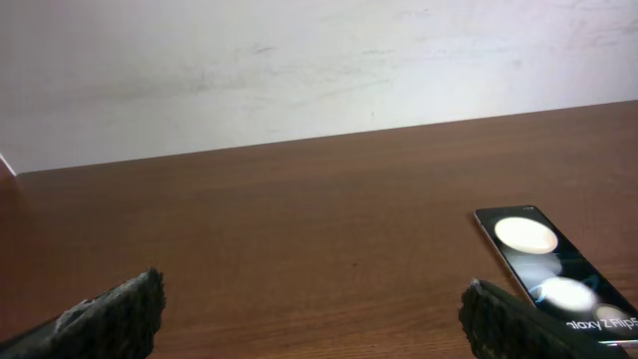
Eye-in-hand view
how far do I still have to push forward to be even with the phone
In cm, please. Just the number. Answer: 13.5
The phone is on the left or the right of the end effector? Answer: right
